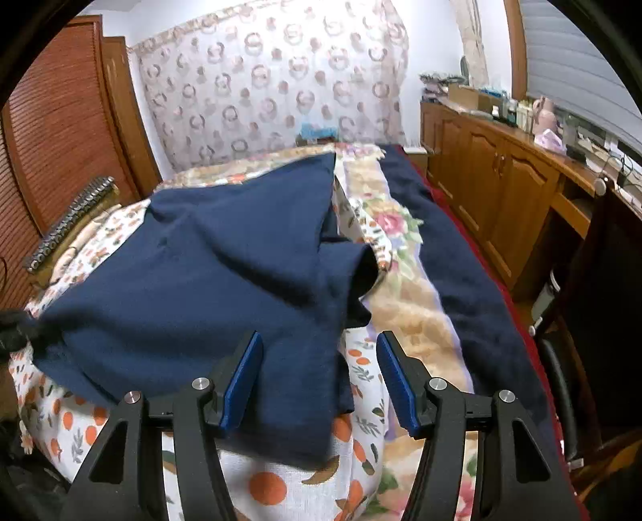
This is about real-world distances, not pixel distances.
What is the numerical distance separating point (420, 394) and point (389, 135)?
226.9 cm

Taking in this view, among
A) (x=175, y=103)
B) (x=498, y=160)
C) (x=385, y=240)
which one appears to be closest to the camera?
(x=385, y=240)

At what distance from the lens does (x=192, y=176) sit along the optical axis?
1.308 metres

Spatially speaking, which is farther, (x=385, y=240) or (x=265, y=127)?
(x=265, y=127)

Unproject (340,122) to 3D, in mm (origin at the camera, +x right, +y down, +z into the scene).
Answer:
(182, -1282, 1836)

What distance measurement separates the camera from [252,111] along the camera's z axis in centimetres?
176.4

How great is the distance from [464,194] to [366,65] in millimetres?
1281

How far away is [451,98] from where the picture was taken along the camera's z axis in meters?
1.247

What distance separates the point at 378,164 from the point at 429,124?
108.2 centimetres

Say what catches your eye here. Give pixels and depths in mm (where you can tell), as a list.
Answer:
- floral blanket (401, 288): 485 mm
- dark blue blanket (461, 260): 542 mm
- wooden louvered door (60, 120)
- sleeve (353, 268)

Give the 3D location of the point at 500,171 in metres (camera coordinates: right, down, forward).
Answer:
(0.914, -0.520, 0.948)

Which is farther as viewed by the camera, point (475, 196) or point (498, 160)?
point (475, 196)

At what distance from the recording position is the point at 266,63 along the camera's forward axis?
4.826 feet

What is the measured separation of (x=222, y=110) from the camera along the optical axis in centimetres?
171.9

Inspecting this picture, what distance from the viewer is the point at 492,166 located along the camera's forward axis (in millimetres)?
1000

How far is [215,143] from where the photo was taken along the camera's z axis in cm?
193.4

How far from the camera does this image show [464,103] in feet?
3.776

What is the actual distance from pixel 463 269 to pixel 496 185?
0.887m
